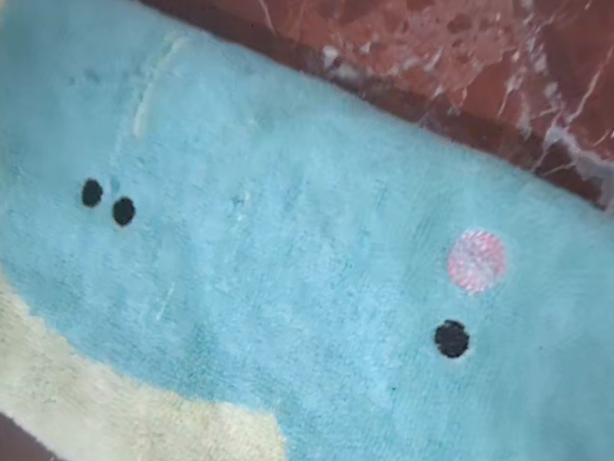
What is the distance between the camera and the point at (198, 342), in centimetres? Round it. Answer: 20 centimetres
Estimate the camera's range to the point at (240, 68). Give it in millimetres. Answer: 200 millimetres
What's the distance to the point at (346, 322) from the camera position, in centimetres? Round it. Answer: 17 centimetres
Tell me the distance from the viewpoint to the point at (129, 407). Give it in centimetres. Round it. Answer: 20 centimetres
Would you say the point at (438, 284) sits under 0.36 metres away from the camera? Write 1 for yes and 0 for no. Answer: 1
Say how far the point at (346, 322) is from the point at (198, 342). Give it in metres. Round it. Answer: 0.05 metres
